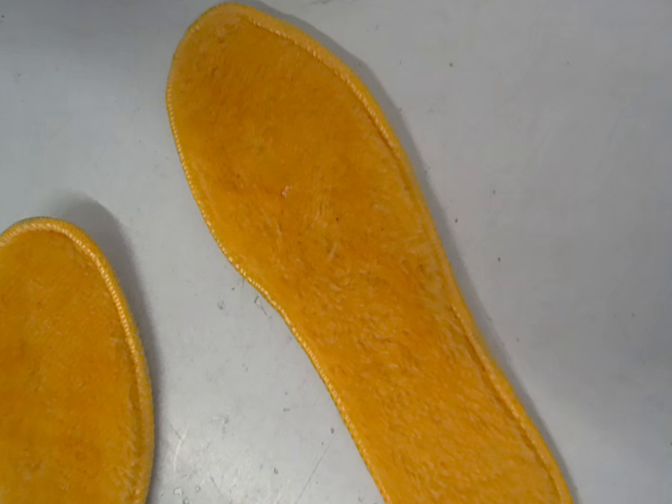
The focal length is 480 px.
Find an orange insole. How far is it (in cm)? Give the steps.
Location: (291, 152)
Edge pixels: (300, 342), (446, 259)
Size in pixels = √((446 - 300)² + (342 - 259)²) = 168 px
Physical size ≈ 6.2 cm
Distance from the camera = focal length · physical size / size in pixels = 480 · 6.2 / 168 = 17.7 cm
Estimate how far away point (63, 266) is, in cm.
20.2
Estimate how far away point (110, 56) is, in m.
0.21
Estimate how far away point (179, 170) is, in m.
0.20
